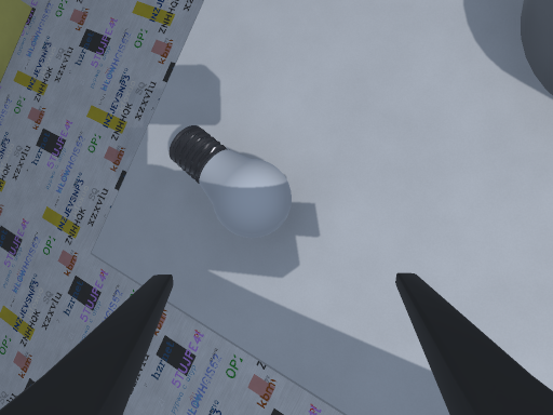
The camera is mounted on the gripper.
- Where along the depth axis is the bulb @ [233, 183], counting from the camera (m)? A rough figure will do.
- about 0.19 metres
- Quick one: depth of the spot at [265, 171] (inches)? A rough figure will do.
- about 8 inches
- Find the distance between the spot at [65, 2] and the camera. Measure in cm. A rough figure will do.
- about 116 centimetres
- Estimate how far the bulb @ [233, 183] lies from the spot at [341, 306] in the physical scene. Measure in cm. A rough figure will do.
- about 9 centimetres
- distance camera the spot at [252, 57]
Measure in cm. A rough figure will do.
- about 24 centimetres
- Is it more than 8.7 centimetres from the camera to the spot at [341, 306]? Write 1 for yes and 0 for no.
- 1
